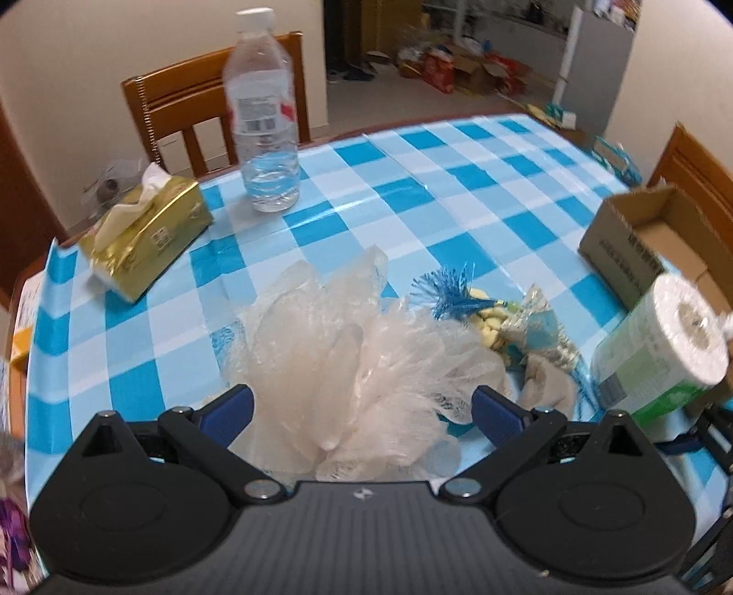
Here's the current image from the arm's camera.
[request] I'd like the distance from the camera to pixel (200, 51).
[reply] roughly 122.2 centimetres
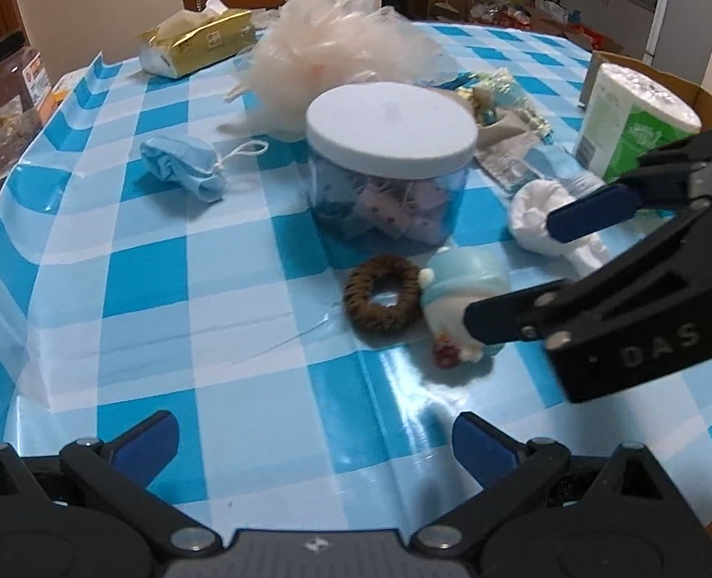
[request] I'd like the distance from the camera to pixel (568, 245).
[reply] roughly 24.3 centimetres
